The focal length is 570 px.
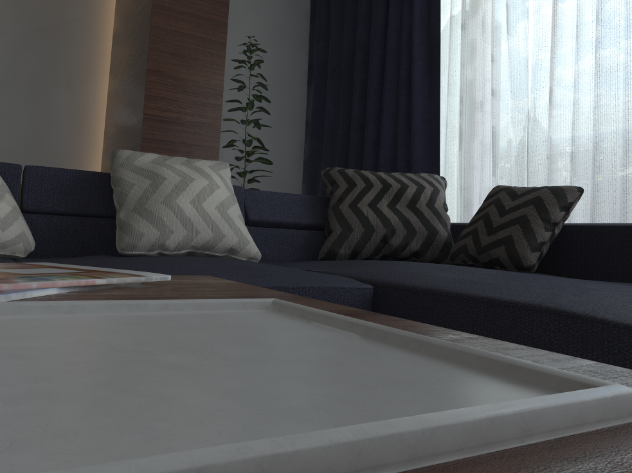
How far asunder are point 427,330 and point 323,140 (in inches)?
167

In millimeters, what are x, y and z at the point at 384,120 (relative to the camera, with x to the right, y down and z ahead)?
(463, -789, 3803)

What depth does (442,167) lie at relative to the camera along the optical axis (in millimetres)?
3511

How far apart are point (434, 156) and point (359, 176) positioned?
44.2 inches

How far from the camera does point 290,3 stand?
4.68 m

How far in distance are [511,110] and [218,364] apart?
3.07m

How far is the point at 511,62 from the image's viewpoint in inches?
119

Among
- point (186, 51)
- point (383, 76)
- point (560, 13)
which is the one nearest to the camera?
point (560, 13)

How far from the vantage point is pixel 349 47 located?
13.9 ft

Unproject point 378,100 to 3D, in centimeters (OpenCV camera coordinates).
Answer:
(44, -96, 393)

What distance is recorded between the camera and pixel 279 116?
4.65 m

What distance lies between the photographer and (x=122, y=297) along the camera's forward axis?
0.54 m

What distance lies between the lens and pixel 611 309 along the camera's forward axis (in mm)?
1088

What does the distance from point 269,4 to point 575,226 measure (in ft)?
11.3

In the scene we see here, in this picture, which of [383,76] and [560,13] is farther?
[383,76]

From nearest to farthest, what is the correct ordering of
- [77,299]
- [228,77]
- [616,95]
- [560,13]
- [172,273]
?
[77,299] < [172,273] < [616,95] < [560,13] < [228,77]

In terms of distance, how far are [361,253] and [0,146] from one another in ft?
8.95

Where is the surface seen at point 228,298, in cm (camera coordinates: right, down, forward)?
(-9, 6, 58)

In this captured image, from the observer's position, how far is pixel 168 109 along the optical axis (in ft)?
10.2

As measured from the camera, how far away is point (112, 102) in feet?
12.3

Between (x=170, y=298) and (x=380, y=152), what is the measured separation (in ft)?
11.1

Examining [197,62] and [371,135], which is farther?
[371,135]

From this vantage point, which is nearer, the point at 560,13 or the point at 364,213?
the point at 364,213
